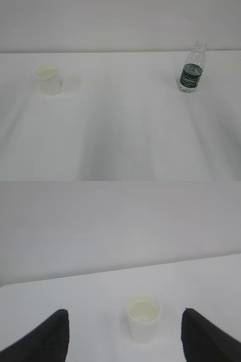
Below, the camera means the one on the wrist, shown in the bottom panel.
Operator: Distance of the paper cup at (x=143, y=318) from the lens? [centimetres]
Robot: I'd estimate 46.6 cm.
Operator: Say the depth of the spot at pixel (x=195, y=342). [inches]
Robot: Somewhere near 3.8 in.
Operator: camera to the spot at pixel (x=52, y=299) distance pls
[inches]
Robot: 23.2 in or so.
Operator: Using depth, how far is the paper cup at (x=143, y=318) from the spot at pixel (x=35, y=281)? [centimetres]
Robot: ~37.6 cm
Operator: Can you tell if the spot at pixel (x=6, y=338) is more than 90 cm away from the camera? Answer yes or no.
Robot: No
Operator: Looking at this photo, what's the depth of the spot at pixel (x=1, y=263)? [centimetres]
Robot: Maybe 62.5 cm.
